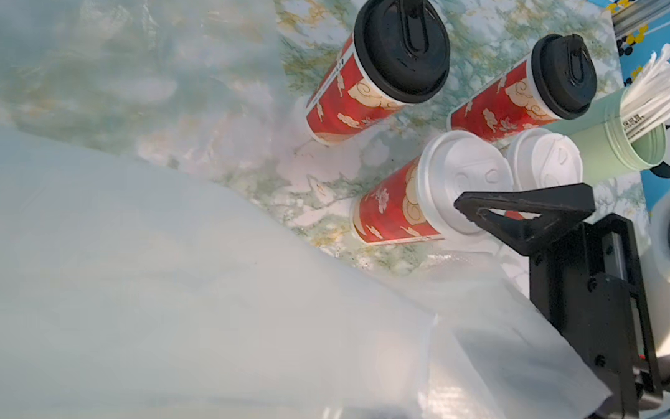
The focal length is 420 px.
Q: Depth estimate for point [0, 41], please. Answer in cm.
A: 37.4 cm
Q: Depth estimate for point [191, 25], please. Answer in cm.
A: 44.3 cm
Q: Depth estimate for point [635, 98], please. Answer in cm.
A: 50.8 cm
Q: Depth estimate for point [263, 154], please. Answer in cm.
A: 45.2 cm
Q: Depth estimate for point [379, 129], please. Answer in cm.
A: 51.8 cm
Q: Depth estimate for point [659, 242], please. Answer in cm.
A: 17.3 cm
